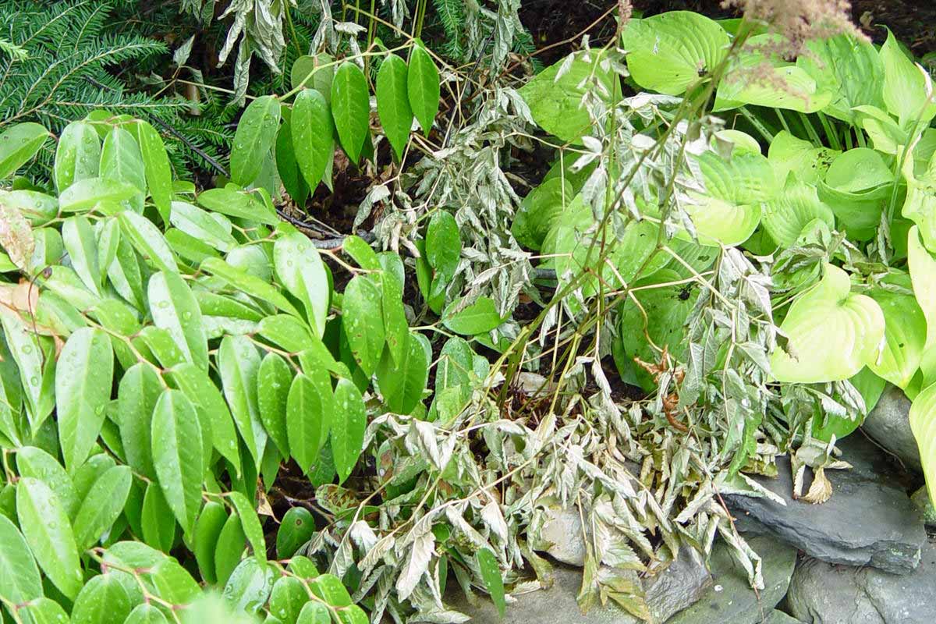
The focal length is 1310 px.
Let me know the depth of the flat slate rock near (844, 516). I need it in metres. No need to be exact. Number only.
1.5
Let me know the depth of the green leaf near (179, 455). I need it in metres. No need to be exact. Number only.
1.0
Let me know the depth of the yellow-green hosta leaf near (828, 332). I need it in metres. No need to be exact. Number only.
1.4
